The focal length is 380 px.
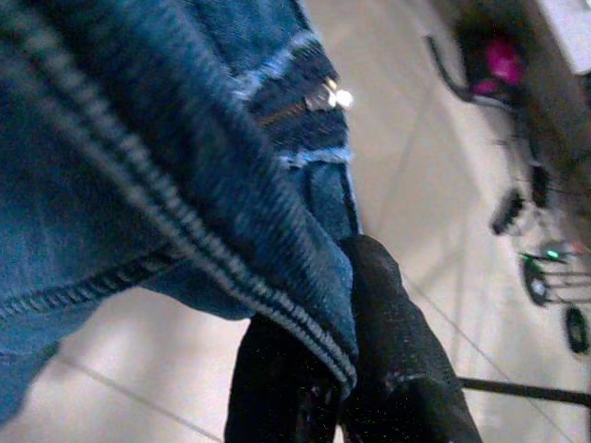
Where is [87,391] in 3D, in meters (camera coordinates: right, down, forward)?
(-0.318, 0.259, 0.569)

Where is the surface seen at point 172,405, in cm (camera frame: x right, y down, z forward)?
(-20.9, 31.4, 63.8)

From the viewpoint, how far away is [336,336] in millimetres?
57

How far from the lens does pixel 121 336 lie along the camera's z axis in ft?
2.013

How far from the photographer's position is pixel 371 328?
0.062 metres

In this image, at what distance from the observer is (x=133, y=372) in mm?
613

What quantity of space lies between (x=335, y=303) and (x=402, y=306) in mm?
14

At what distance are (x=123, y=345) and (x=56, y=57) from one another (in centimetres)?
66.3

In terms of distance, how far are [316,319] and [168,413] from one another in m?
0.690

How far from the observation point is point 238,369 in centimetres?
6.2

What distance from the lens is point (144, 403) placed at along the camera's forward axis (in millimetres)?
614

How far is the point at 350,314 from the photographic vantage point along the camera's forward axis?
61 mm

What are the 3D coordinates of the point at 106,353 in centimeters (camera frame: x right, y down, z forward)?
(-30.3, 21.1, 59.6)

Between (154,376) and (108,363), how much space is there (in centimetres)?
7.7

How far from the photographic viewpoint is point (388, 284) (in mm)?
69

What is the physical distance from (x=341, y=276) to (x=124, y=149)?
0.126ft

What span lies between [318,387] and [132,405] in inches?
26.21

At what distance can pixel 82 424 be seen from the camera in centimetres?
55.8
